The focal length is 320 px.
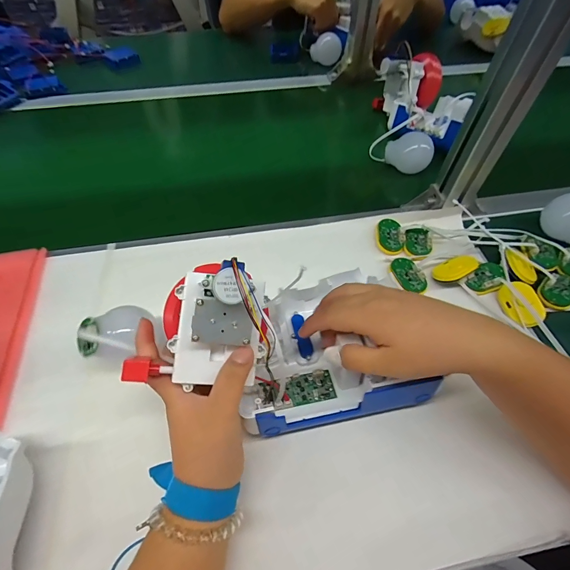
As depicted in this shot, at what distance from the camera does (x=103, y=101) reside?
27.30 inches

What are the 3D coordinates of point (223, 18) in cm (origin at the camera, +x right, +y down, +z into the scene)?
(-16.1, -69.8, 83.1)

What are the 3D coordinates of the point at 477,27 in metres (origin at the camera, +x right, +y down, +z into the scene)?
(0.475, -0.636, 0.783)

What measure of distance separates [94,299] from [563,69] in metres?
1.483

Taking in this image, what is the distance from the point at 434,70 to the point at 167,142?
125.4cm

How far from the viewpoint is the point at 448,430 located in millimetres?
301

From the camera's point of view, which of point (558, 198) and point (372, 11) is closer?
point (558, 198)

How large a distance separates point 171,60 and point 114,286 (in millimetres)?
1101

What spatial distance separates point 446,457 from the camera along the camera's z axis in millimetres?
298

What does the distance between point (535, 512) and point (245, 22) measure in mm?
1054

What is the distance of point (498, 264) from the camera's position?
384mm

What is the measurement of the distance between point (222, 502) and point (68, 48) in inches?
38.51

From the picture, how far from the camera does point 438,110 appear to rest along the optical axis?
1.965 feet

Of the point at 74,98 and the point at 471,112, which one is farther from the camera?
the point at 74,98

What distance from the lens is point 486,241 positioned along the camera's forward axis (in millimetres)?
396

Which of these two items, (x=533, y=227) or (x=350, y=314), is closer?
(x=350, y=314)

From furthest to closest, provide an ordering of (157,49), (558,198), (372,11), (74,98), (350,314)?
1. (157,49)
2. (74,98)
3. (372,11)
4. (558,198)
5. (350,314)

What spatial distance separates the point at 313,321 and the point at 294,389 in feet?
0.253

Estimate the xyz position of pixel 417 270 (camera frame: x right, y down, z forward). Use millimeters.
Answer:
(161, -17, 385)

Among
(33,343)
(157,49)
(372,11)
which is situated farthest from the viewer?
(157,49)

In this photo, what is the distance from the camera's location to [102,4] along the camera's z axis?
1.529 metres

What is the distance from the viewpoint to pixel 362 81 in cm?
70.5

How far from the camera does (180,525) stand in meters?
0.206
